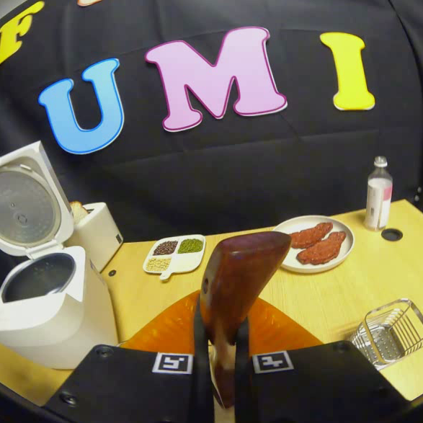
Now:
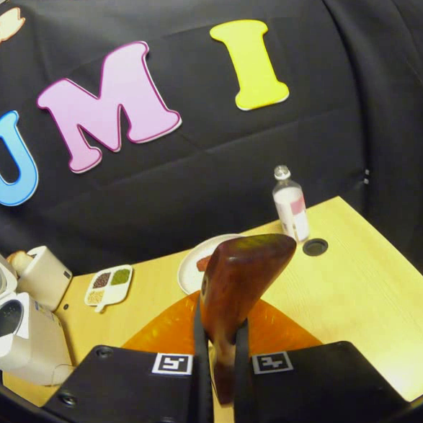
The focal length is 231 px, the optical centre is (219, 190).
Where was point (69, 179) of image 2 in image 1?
[156, 137]
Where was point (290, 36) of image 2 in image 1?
[379, 55]
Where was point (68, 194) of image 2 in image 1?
[149, 152]
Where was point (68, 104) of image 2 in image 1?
[180, 63]
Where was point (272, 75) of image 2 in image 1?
[364, 85]
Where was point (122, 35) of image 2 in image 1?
[242, 18]
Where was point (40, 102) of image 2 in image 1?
[149, 56]
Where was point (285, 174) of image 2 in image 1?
[383, 163]
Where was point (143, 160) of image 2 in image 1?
[239, 133]
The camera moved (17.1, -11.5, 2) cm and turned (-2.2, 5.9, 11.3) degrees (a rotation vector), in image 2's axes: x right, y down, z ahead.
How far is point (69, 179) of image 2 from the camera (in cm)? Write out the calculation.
In image 1: (156, 137)
Lens distortion: too large to triangulate
Depth by eye ≈ 58.7 cm
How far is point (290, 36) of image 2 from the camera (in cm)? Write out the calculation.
In image 1: (379, 55)
Lens distortion: too large to triangulate
Depth by eye ≈ 50.6 cm
